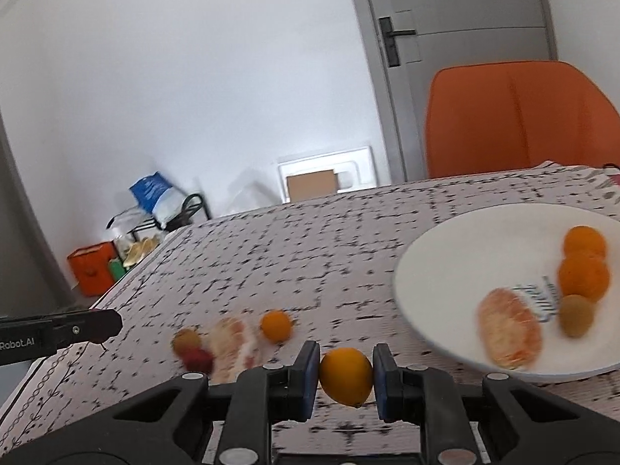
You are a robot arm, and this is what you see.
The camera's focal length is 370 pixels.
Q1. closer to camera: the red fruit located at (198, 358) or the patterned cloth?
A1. It's the red fruit.

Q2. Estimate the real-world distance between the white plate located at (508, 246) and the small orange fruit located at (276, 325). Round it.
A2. roughly 20 cm

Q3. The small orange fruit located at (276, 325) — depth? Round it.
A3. About 28 cm.

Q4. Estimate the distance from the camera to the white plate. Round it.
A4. 30 cm or so.

